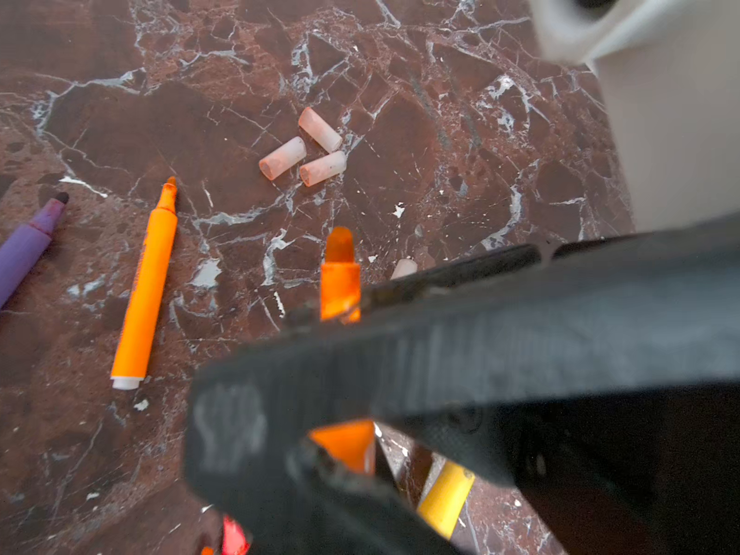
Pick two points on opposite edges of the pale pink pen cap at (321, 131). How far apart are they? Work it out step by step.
Real size ≈ 3.8 cm
Edge pixels: (301, 113), (338, 147)
Apparent size = sqrt((338 - 301)^2 + (147 - 113)^2) = 50 px
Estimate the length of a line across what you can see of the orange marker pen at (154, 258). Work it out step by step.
Real size ≈ 12.3 cm
Edge pixels: (125, 389), (172, 177)
Apparent size = sqrt((172 - 125)^2 + (389 - 177)^2) = 217 px
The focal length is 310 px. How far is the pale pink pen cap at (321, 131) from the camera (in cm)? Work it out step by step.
Distance = focal length * real size / apparent size = 310 * 3.8 / 50 = 23.6 cm
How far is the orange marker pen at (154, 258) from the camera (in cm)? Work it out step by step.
Distance = focal length * real size / apparent size = 310 * 12.3 / 217 = 17.6 cm
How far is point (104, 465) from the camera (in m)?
0.161
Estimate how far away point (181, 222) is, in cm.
20.8
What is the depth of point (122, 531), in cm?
6.9
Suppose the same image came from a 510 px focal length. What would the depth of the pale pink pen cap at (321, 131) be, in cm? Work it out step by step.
Distance = focal length * real size / apparent size = 510 * 3.8 / 50 = 38.8 cm
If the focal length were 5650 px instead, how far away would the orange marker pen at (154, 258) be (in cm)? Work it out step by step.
Distance = focal length * real size / apparent size = 5650 * 12.3 / 217 = 320.3 cm
